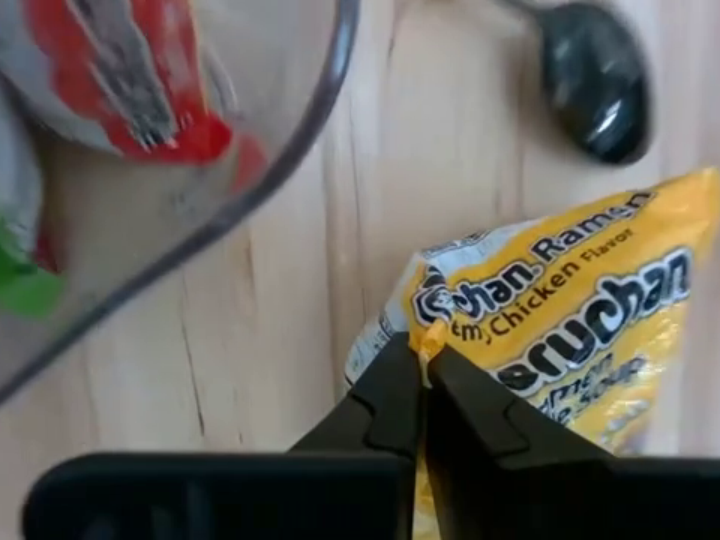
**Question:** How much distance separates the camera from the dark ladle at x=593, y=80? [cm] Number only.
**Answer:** 15.7

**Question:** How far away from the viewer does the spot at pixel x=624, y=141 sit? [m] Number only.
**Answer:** 0.171

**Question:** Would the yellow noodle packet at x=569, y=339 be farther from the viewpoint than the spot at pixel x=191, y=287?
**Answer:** no

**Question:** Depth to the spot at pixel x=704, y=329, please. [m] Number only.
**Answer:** 0.201

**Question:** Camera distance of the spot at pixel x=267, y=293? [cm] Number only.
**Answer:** 15.9

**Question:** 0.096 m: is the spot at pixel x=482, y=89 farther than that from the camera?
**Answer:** yes

